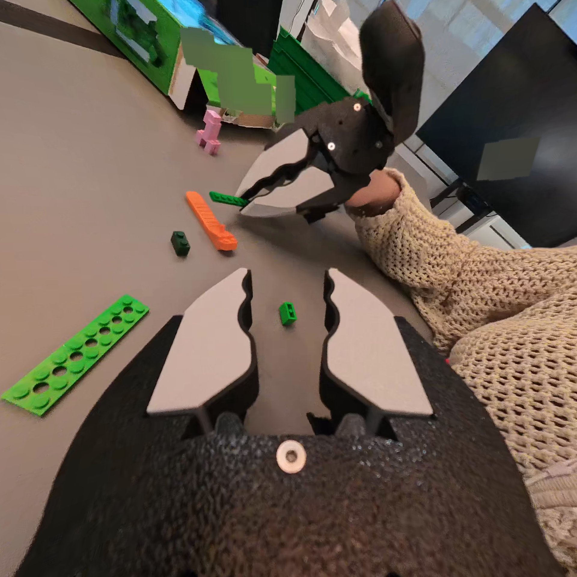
<question>Which object lies further away from the lens, the point at x=291, y=417 or the point at x=298, y=345?</question>
<answer>The point at x=298, y=345.</answer>
<question>Work out how far the point at x=294, y=287 is from the camera's viewpoint.</question>
<answer>~24.0 cm.</answer>
<question>The point at x=300, y=279 is how far from the camera?</question>
<answer>~25.4 cm.</answer>
<question>From the point at x=429, y=543, how far is the point at x=300, y=279?</question>
<answer>~22.1 cm.</answer>
<question>Could you work out the distance between the point at x=294, y=287 and the point at x=540, y=191?</question>
<answer>~300.1 cm.</answer>
<question>In the actual world, the point at x=298, y=345 is how far from the point at x=265, y=303?</question>
<answer>~4.4 cm.</answer>
